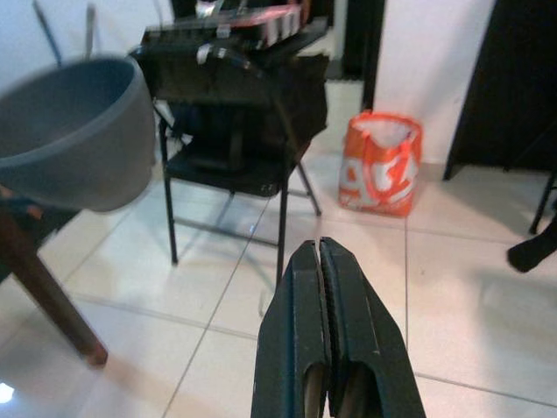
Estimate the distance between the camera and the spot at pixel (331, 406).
3.2 in.
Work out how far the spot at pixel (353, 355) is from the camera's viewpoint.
2.5 in.
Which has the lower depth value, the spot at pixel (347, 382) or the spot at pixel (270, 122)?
The spot at pixel (347, 382).
